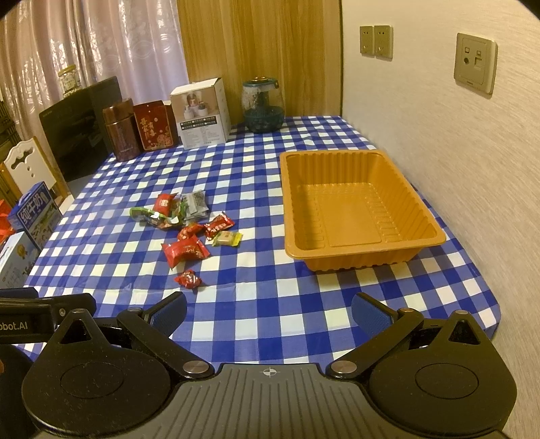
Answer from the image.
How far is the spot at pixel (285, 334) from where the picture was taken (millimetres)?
Approx. 283 millimetres

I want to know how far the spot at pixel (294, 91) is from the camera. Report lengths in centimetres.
Approx. 76.0 centimetres

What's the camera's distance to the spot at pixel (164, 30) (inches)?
Approx. 43.3 inches

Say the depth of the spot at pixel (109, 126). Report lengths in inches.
Approx. 25.1 inches

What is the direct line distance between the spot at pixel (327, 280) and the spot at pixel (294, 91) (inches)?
Approx. 27.3 inches

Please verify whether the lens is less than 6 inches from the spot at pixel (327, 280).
No

